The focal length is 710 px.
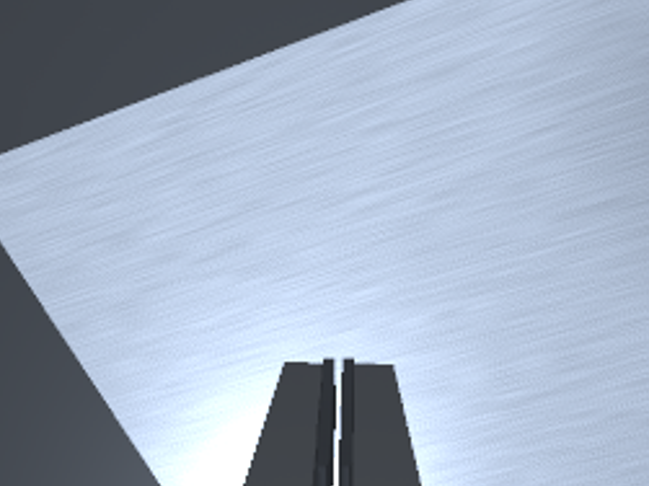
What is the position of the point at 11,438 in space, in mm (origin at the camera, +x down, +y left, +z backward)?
(61, 99, -224)

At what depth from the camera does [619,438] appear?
213 millimetres

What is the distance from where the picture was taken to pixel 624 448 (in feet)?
0.707

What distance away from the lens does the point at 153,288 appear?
19.4cm

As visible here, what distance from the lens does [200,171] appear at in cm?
17.7

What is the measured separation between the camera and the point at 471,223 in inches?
7.11

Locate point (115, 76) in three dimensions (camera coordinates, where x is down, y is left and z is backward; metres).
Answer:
(-0.040, 0.050, -0.166)

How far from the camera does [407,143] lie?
0.171 m

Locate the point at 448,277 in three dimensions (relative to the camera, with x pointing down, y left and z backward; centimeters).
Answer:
(0.9, -3.3, -18.9)

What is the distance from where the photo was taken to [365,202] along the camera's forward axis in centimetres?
17.9

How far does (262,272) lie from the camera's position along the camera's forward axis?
0.190m

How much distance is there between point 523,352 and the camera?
0.200m
